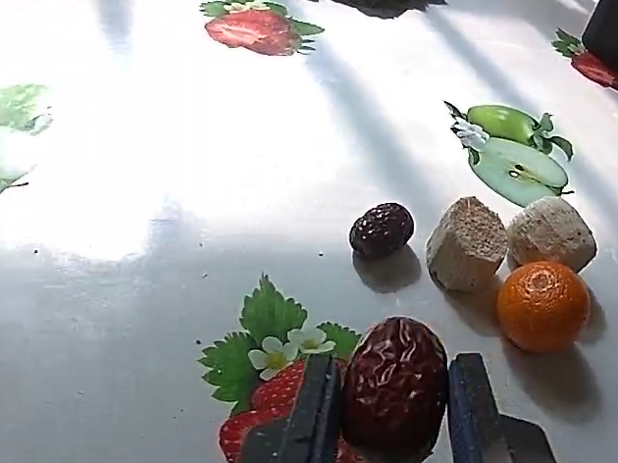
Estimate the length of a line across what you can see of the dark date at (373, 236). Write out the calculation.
Physical size ≈ 2.8 cm
Edge pixels: (352, 248), (411, 215)
Size in pixels = √((411 − 352)² + (248 − 215)²) = 68 px
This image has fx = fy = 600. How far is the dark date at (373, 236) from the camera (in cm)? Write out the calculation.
Depth = focal length × physical size ÷ size in pixels = 600 × 2.8 ÷ 68 = 24.7 cm
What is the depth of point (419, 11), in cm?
42.8
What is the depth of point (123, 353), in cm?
18.3
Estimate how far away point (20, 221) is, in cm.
20.6
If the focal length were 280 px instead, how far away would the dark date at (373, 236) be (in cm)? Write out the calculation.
Depth = focal length × physical size ÷ size in pixels = 280 × 2.8 ÷ 68 = 11.5 cm
